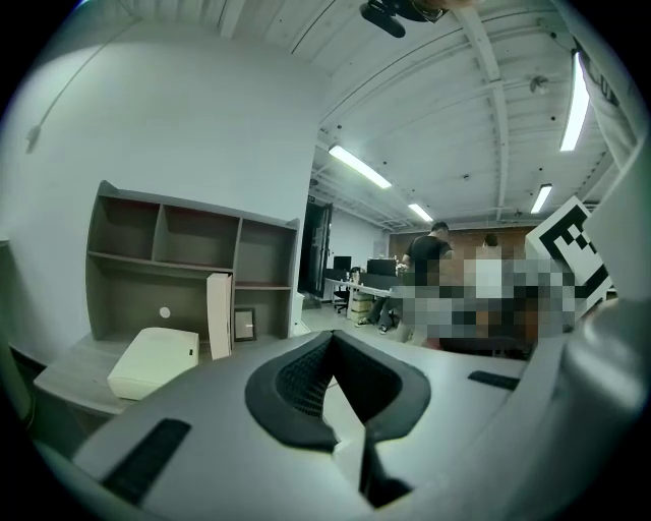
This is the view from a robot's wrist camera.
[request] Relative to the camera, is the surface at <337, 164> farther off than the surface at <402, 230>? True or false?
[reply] false
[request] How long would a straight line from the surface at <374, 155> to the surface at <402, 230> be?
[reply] 3.68 m
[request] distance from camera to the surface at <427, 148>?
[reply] 1.68 m
